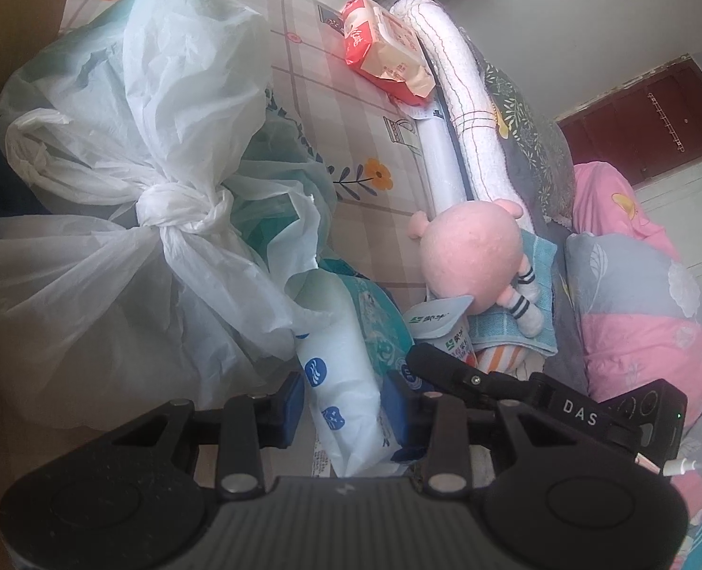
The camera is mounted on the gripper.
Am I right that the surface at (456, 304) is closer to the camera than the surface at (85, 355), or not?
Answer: No
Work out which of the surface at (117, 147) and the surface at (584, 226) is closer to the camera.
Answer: The surface at (117, 147)
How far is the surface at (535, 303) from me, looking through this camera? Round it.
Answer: 30 centimetres
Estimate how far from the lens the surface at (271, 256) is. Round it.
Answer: 13 centimetres
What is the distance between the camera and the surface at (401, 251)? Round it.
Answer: 32 centimetres
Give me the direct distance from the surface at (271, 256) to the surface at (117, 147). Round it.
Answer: 7 centimetres
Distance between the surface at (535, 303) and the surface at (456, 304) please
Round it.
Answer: 10 centimetres
